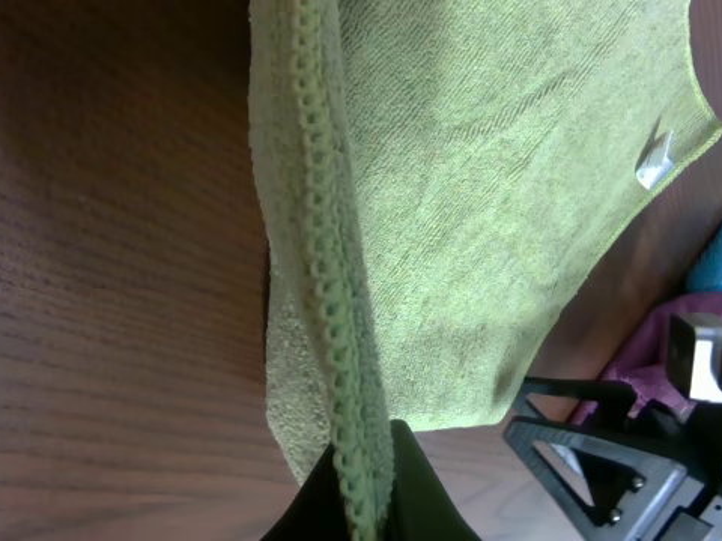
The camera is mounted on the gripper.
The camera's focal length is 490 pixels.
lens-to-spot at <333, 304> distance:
7.8 centimetres
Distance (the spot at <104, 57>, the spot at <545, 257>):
23.4 centimetres
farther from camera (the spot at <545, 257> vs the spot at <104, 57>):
the spot at <545, 257>
